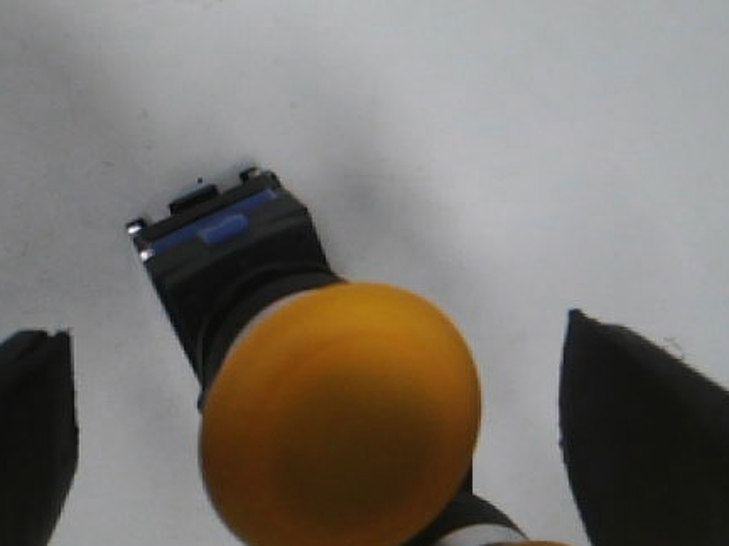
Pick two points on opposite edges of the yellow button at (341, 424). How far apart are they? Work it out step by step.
Actual size ≈ 3.6 cm
Edge pixels: (203, 424), (478, 424)
Size in the image = 478 − 203 = 275 px
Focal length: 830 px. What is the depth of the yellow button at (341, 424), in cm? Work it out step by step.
Depth = focal length × actual size ÷ size in the image = 830 × 3.6 ÷ 275 = 10.9 cm
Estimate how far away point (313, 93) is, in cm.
17.5
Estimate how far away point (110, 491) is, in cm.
17.8
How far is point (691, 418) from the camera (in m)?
0.085
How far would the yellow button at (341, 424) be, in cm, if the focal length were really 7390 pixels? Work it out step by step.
Depth = focal length × actual size ÷ size in the image = 7390 × 3.6 ÷ 275 = 96.7 cm
